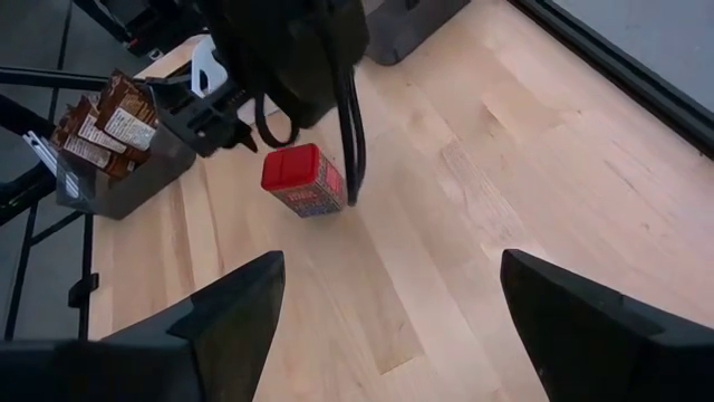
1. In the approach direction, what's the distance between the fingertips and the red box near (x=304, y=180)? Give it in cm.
25.7 cm.
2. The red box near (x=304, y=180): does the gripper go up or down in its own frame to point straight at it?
Down.
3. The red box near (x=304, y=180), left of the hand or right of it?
Left.
